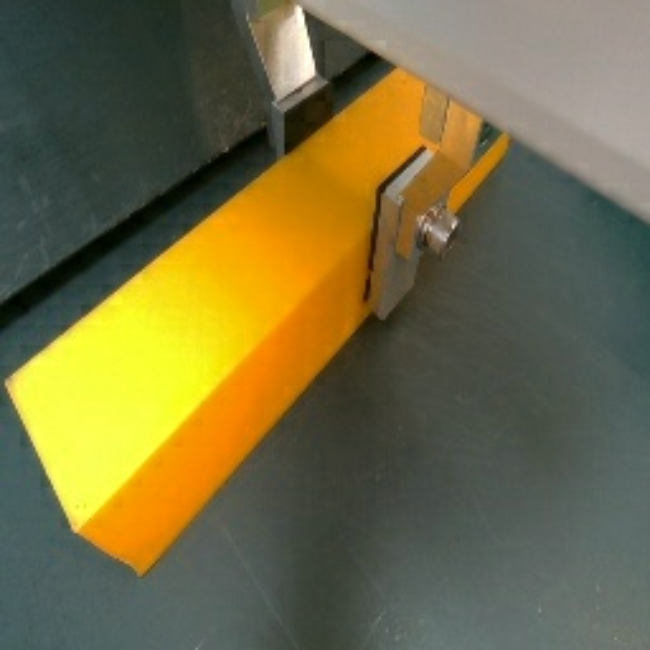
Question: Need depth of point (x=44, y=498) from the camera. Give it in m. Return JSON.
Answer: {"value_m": 0.117}

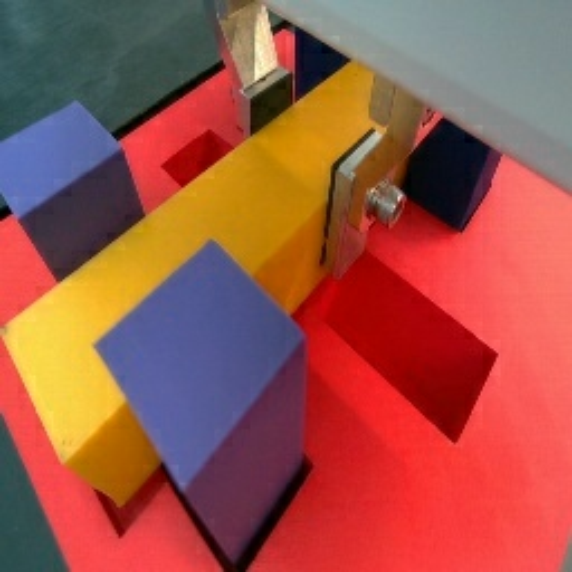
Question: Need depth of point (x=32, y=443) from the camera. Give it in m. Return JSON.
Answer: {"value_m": 0.116}

